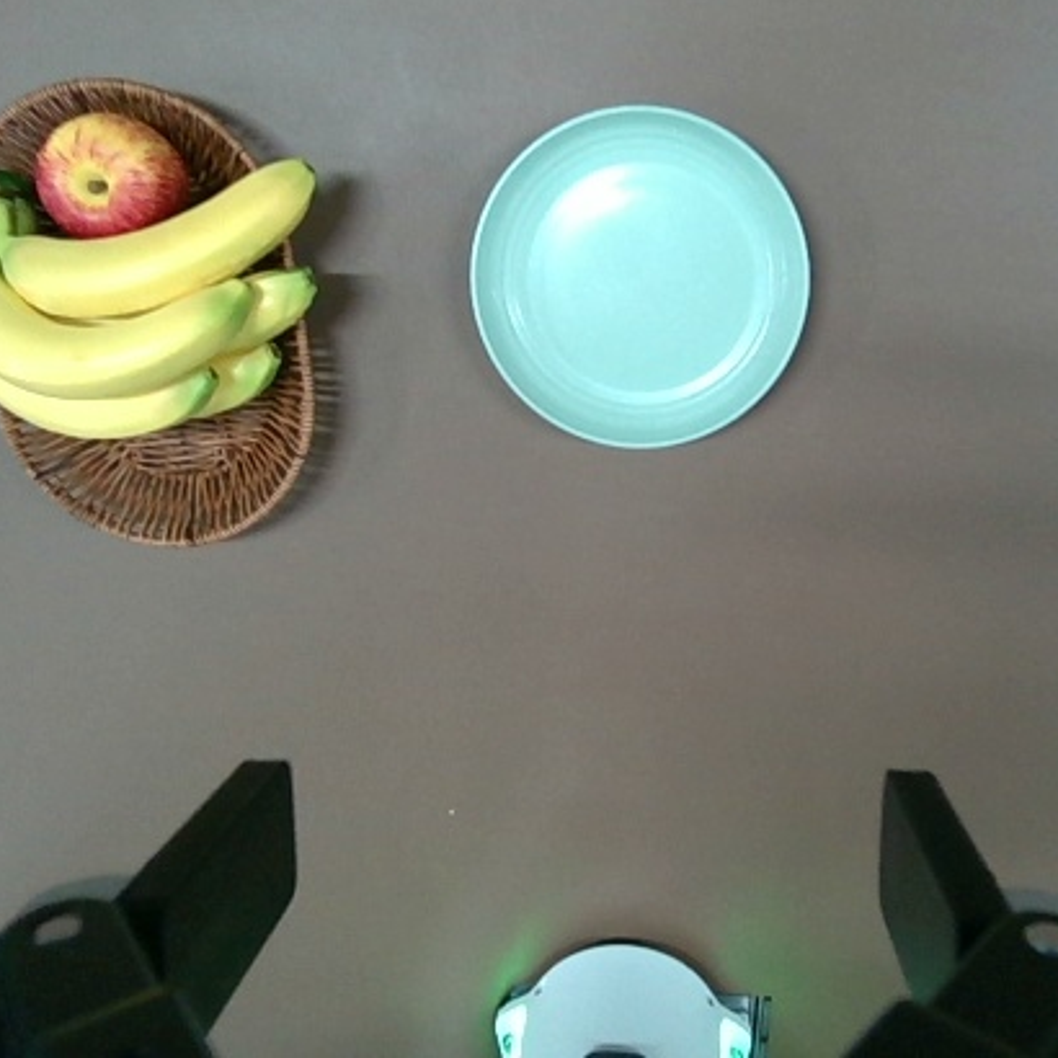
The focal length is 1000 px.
the red-yellow apple aperture needed: 2.9 inches
depth to the brown wicker basket: 25.2 inches
width of the pale mint-green plate in scene: 7.9 inches
